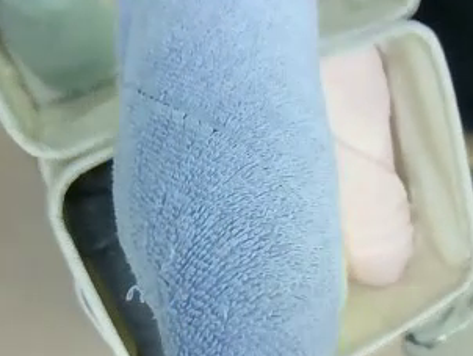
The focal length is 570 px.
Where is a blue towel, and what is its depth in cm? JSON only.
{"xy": [224, 154], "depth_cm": 12.0}
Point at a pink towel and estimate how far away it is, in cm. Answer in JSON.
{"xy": [378, 228], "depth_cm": 46.0}
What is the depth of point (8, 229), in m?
0.437
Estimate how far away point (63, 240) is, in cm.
31.4
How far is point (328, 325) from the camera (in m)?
0.107
